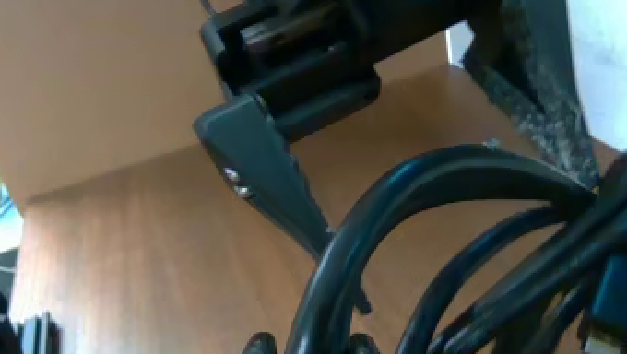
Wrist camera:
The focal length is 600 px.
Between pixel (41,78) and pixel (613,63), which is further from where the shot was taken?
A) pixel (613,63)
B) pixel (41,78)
B)

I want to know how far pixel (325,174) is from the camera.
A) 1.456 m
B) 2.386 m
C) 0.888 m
C)

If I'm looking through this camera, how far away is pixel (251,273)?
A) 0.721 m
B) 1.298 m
A)

